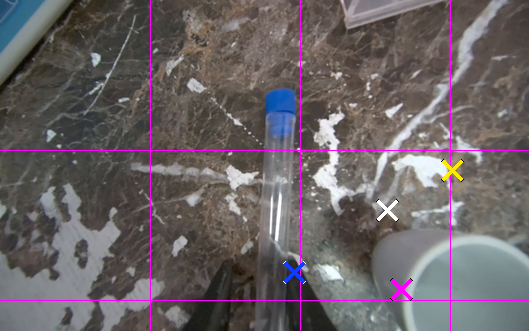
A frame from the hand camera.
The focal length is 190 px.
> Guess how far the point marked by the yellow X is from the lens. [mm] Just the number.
95
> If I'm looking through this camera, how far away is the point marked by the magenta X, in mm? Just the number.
61
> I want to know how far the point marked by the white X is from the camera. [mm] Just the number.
96
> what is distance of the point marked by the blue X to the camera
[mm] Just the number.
82
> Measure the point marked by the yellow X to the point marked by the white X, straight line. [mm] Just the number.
39
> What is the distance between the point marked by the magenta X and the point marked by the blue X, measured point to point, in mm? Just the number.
38
